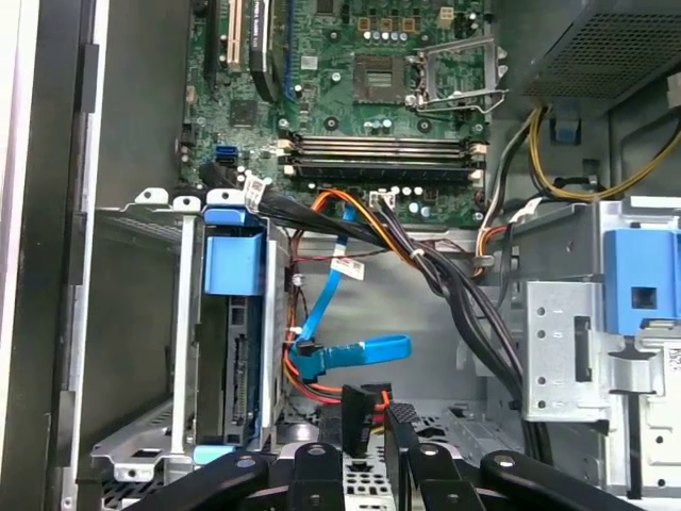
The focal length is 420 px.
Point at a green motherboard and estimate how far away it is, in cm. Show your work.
Position in the image: (342, 52)
Endpoints: (186, 96), (483, 115)
Size in the image = √((483 − 186)² + (115 − 96)²) = 298 px
Real size ≈ 23.9 cm
Distance = focal length × real size / size in the image = 420 × 23.9 / 298 = 33.7 cm
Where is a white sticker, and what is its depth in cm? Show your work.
Position in the image: (348, 266)
Endpoints: (332, 260), (364, 273)
Size in the image = √((364 − 332)² + (273 − 260)²) = 35 px
Real size ≈ 2.5 cm
Distance = focal length × real size / size in the image = 420 × 2.5 / 35 = 30.0 cm
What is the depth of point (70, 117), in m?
0.178
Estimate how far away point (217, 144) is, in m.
0.338
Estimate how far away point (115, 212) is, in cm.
19.7
